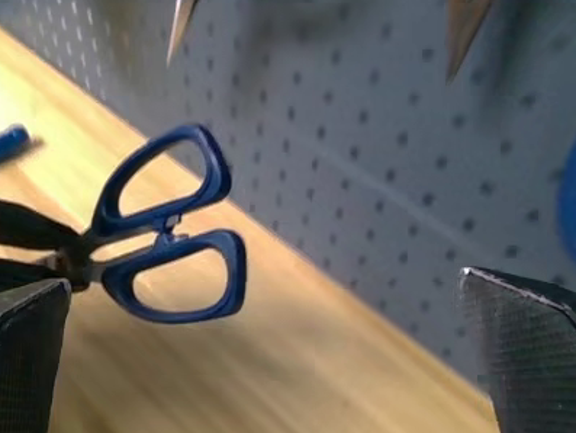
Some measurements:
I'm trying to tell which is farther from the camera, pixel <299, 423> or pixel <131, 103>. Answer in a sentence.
Of pixel <299, 423> and pixel <131, 103>, the camera is farther from pixel <131, 103>.

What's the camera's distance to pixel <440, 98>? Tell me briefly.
From the lens, pixel <440, 98> is about 29 centimetres away.

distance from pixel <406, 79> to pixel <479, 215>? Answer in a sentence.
The actual distance between pixel <406, 79> and pixel <479, 215> is close to 8 centimetres.

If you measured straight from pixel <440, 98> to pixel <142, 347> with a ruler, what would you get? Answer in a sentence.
Pixel <142, 347> lies at a distance from pixel <440, 98> of about 24 centimetres.

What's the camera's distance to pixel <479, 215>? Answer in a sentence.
From where the picture was taken, pixel <479, 215> is about 31 centimetres away.

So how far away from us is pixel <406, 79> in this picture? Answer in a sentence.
Relative to the camera, pixel <406, 79> sits at a depth of 30 centimetres.

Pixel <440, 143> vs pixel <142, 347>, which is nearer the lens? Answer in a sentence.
When pixel <440, 143> and pixel <142, 347> are compared by distance to the camera, the closer is pixel <440, 143>.

